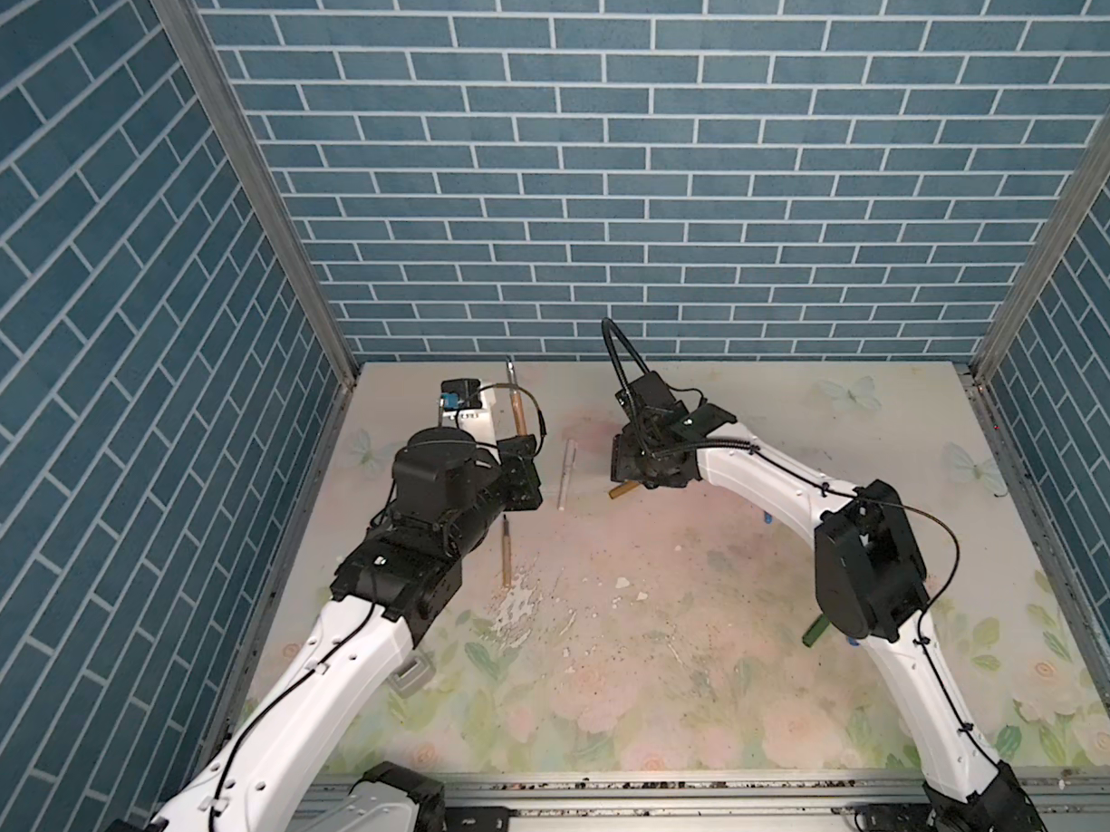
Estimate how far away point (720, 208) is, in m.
1.016
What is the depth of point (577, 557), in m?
0.989
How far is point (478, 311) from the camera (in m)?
1.177
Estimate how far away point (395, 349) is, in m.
1.247
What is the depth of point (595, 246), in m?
1.061
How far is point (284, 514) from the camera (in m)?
1.077
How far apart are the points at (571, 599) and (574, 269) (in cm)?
53.5
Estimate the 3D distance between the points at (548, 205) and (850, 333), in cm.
58.0
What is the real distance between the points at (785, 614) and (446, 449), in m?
0.576
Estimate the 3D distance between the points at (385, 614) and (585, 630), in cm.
44.9
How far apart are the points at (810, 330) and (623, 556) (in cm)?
53.6
